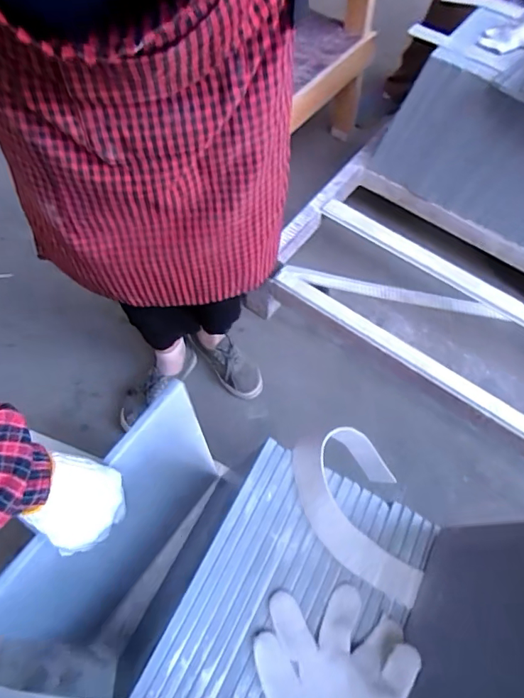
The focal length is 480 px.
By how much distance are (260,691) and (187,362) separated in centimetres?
76.6

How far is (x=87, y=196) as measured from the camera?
56.2 centimetres

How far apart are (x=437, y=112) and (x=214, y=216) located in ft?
2.321

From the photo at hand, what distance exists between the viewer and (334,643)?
16.41 inches

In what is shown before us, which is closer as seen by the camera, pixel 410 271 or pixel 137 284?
pixel 137 284

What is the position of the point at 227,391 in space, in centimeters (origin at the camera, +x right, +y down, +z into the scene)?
(-8.1, 9.9, 110.9)

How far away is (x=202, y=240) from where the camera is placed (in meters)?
0.671

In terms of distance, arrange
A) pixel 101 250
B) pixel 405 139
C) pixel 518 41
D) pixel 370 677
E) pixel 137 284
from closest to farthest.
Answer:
1. pixel 370 677
2. pixel 101 250
3. pixel 137 284
4. pixel 518 41
5. pixel 405 139

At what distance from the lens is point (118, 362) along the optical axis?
1.084 meters

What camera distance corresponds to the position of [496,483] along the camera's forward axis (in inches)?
41.43

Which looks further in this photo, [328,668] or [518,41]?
[518,41]

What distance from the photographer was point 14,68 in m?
0.446

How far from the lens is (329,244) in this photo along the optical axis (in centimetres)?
130.0

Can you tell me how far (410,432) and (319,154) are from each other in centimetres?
111.6

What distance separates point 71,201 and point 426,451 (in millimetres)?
862

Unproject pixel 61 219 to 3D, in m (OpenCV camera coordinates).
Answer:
(-0.254, -0.163, 0.607)

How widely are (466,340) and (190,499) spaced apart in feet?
2.640

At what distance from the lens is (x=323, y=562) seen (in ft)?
1.514

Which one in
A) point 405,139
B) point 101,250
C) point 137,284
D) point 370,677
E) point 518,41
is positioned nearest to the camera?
point 370,677

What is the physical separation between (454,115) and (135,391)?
90.9cm

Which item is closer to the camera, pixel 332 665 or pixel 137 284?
pixel 332 665

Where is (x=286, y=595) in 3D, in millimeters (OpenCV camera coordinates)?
(23, 234, 443)

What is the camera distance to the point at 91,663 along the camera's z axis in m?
0.662
